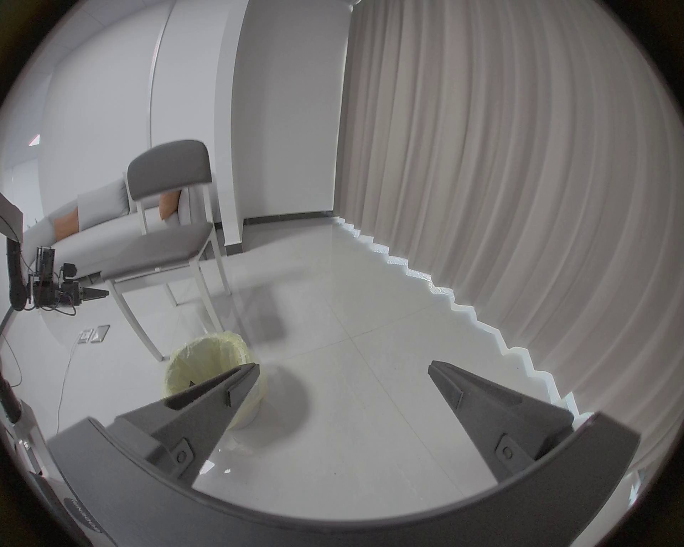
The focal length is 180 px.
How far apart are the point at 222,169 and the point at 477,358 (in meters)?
1.854

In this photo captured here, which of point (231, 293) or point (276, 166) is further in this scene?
point (276, 166)

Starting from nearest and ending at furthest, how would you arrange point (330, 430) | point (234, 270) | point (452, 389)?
1. point (452, 389)
2. point (330, 430)
3. point (234, 270)

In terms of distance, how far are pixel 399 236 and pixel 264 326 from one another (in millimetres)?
1103

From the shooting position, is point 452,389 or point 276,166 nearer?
point 452,389

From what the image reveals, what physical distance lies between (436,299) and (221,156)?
5.511 ft

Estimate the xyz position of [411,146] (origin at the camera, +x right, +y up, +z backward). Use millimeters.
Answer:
(452, 837, -1021)

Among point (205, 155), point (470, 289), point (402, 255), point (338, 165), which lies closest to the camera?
point (205, 155)

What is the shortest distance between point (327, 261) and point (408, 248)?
0.622 m

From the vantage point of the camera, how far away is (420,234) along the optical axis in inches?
45.30

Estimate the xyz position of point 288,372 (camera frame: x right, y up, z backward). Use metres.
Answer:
(-0.200, -0.364, -0.623)

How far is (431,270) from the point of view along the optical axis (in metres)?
1.215

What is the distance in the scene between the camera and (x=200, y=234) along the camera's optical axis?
0.551 m

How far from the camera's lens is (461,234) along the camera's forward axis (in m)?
0.919

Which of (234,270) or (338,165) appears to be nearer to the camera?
(234,270)

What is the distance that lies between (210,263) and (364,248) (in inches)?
50.09

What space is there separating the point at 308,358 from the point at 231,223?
114.2 cm

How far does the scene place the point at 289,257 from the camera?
1374mm

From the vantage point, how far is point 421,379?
24.61 inches

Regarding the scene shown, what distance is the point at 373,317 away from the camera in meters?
0.904

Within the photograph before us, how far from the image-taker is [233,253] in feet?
4.386

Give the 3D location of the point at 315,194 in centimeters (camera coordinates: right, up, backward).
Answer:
(-31.9, 95.4, -210.8)

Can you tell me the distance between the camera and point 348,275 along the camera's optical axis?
122.7cm
